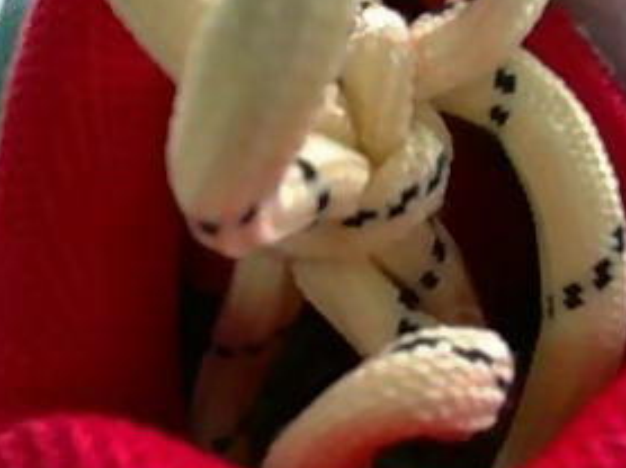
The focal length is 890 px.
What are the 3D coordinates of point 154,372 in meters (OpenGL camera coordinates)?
(-0.012, -0.010, -0.064)

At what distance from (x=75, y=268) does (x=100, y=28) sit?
0.018 m

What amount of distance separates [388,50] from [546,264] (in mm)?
20

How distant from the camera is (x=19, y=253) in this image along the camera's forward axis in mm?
62

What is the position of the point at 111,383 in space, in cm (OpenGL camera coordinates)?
(-1.5, -1.1, -6.3)

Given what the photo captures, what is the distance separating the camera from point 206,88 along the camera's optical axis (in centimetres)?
6.0

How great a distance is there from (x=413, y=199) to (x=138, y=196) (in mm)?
20

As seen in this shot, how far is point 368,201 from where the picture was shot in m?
0.065

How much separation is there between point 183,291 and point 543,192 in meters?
0.028

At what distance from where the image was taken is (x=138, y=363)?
63 millimetres

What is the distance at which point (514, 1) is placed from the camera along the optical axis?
67mm

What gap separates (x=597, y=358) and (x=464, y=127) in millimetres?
20

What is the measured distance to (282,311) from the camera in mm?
68

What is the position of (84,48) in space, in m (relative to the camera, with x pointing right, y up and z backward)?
(-0.017, 0.014, -0.065)

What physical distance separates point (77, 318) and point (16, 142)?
0.045 feet

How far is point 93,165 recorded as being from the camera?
64mm

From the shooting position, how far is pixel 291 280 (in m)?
0.067

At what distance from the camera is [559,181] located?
6.6 centimetres
